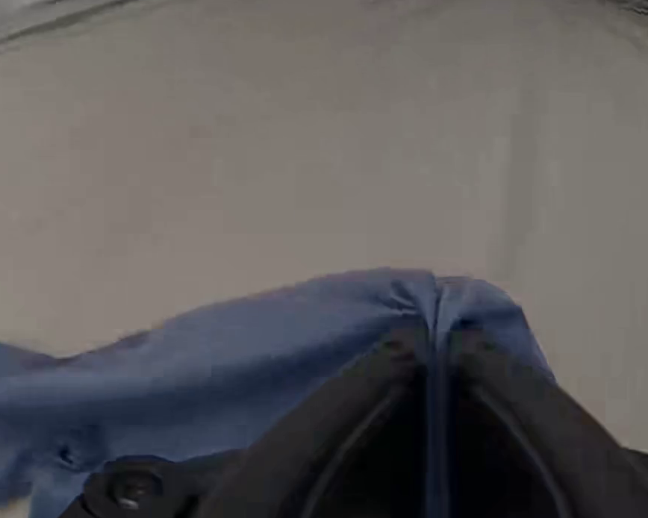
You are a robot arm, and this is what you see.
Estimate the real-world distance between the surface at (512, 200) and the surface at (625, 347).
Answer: 18.8 centimetres
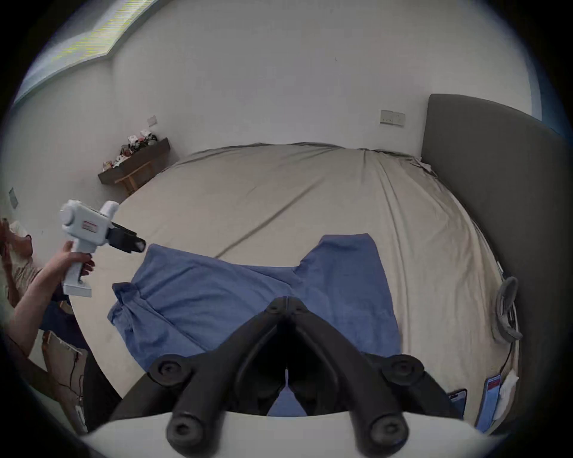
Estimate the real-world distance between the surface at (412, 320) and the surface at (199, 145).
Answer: 178.7 centimetres
